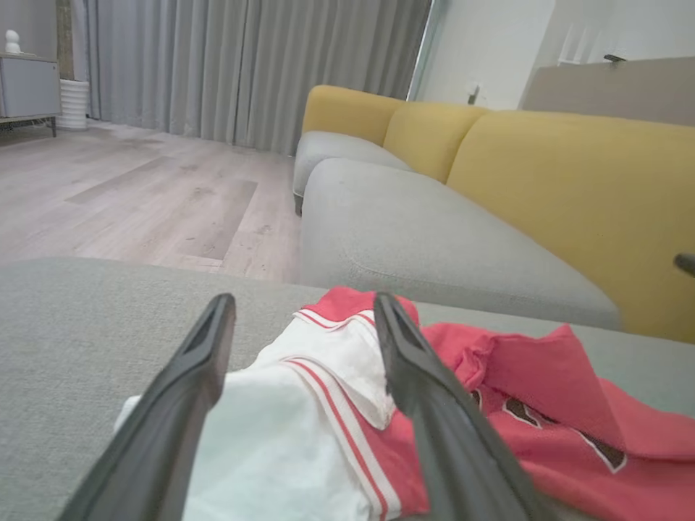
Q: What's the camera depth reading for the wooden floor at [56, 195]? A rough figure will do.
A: 1.4 meters
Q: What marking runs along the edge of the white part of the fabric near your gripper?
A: Red and white stripes
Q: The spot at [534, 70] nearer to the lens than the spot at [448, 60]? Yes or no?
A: yes
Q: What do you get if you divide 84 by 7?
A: 84 divided by 7 is 12.
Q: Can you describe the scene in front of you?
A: I'm looking across a living room from just above a grey upholstered surface, with my two dark gripper fingers over a crumpled red and white garment. Behind it is a sofa with grey seats and yellow backs. Farther back there are pale floorboards, long grey curtains and part of a cabinet.
